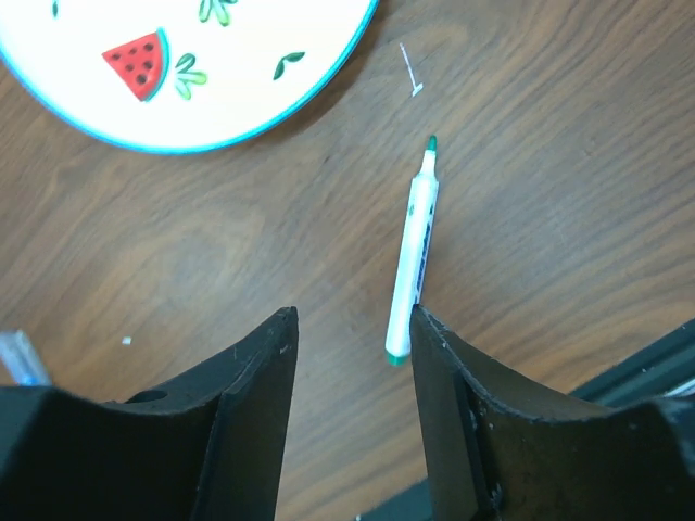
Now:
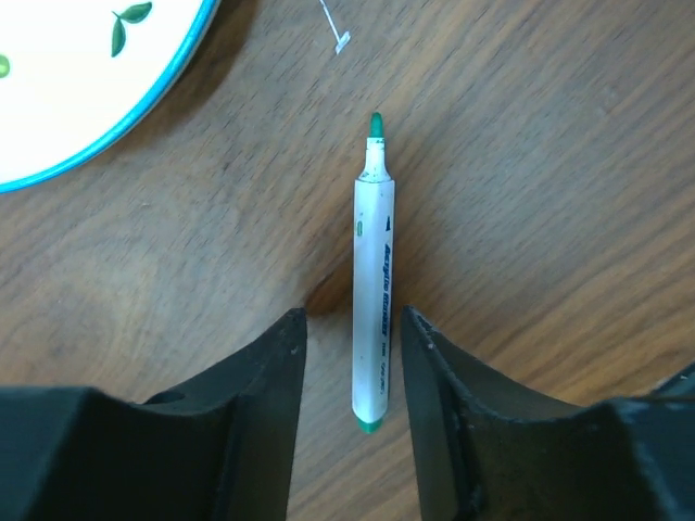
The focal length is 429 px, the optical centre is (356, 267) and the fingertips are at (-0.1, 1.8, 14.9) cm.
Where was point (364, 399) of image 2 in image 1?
[396, 338]
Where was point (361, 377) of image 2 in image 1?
[396, 320]
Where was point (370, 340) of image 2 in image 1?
[407, 291]
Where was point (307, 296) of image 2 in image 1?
[366, 257]
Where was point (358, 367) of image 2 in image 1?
[395, 313]
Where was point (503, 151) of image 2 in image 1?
[515, 171]
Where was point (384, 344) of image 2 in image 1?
[416, 297]
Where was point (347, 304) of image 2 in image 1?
[394, 265]
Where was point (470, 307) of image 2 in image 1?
[481, 281]
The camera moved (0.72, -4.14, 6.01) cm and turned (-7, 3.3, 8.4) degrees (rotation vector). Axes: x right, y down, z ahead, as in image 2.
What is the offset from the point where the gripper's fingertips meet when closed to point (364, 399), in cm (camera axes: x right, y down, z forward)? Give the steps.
In image 1: (396, 338)
Lens distortion: small
With the camera's turn undone = (396, 338) rotated by (7, -3.3, -8.4) degrees = (377, 280)
Parallax in y = 280 - 399 = -119 px
Pixels from centre = 280 - 267 = 13 px
Depth = (focal length * move down - pixels from centre * move ahead) / parallax = (429 * (-4.14) - 13 * 6.01) / (-119) = (-1776.06 - 78.13) / (-119) = -1854.19 / (-119) = 15.6 cm
Right of the camera = (x - centre x) * depth / focal length = (364 - 356) * 15.6 / 429 = 0.3 cm
Down from the camera = (y - centre y) * depth / focal length = (399 - 267) * 15.6 / 429 = 4.8 cm
From the fingertips = (right, down, depth) - fingertips = (0.3, 4.8, 15.6) - (-0.1, 1.8, 14.9) = (0.4, 3.0, 0.7) cm
Between the fingers? no
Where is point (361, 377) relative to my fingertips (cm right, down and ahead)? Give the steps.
In image 1: (396, 320)
Lens distortion: small
With the camera's turn undone = (396, 320) rotated by (7, -3.3, -8.4) degrees = (374, 263)
Parallax in y = 263 - 377 = -114 px
Pixels from centre = 263 - 267 = -4 px
Depth = (focal length * move down - pixels from centre * move ahead) / parallax = (429 * (-4.14) - (-4) * 6.01) / (-114) = (-1776.06 - (-24.04)) / (-114) = -1752.02 / (-114) = 15.4 cm
Right of the camera = (x - centre x) * depth / focal length = (361 - 356) * 15.4 / 429 = 0.2 cm
Down from the camera = (y - centre y) * depth / focal length = (377 - 267) * 15.4 / 429 = 3.9 cm
From the fingertips = (right, down, depth) - fingertips = (0.2, 3.9, 15.4) - (-0.1, 1.8, 14.9) = (0.3, 2.1, 0.5) cm
Between the fingers? maybe
